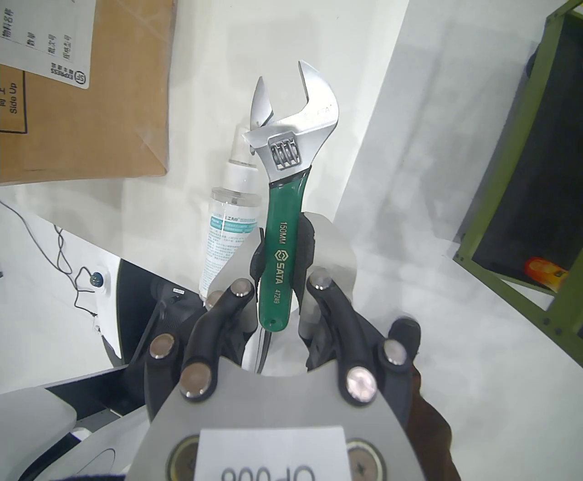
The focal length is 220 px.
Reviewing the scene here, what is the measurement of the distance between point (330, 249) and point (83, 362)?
210.4 centimetres

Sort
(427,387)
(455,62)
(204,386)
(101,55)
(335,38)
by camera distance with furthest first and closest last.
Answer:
(427,387) > (455,62) > (335,38) > (101,55) > (204,386)

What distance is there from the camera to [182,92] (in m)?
0.18

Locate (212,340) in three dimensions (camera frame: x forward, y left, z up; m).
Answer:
(0.068, 0.022, -0.034)

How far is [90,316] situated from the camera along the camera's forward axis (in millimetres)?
1265

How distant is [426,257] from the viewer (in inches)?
28.34

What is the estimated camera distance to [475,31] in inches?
20.85

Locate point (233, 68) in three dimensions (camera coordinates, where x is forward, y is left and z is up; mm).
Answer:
(164, 38, 127)

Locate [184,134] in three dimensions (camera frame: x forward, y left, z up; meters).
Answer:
(0.190, 0.087, 0.086)

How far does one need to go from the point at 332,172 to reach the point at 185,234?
151 millimetres

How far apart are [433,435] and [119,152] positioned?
77.1 cm

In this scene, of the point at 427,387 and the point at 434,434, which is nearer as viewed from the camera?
the point at 434,434

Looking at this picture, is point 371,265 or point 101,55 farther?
point 371,265

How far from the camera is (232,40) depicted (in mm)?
160

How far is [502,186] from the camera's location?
49.5 centimetres

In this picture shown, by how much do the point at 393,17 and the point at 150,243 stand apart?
0.28 meters

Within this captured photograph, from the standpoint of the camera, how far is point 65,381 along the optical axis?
475 millimetres

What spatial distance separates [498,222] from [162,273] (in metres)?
0.76

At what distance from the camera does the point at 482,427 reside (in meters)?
0.81

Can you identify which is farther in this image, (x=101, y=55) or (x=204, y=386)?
(x=101, y=55)

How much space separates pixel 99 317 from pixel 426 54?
1325mm

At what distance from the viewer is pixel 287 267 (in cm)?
12.2

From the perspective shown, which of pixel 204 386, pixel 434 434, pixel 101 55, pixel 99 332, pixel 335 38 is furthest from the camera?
pixel 99 332
